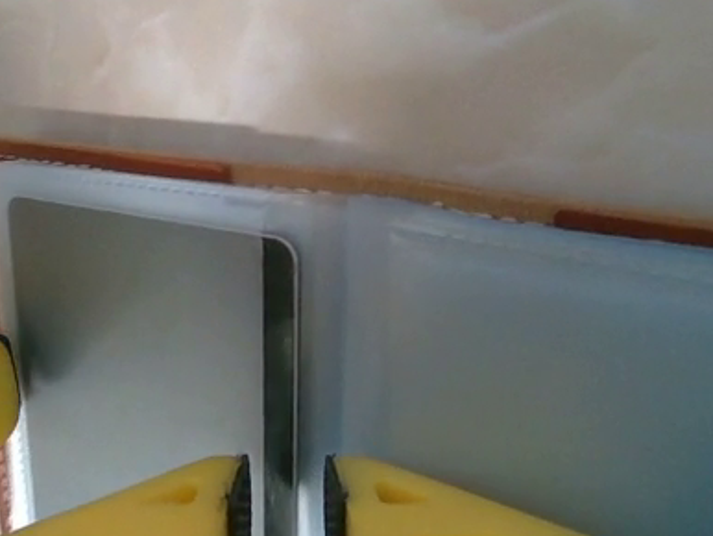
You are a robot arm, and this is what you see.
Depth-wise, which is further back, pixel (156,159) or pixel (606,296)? pixel (156,159)
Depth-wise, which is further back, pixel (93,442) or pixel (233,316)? pixel (93,442)
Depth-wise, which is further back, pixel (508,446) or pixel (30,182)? pixel (30,182)
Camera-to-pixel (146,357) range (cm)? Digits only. 11.4
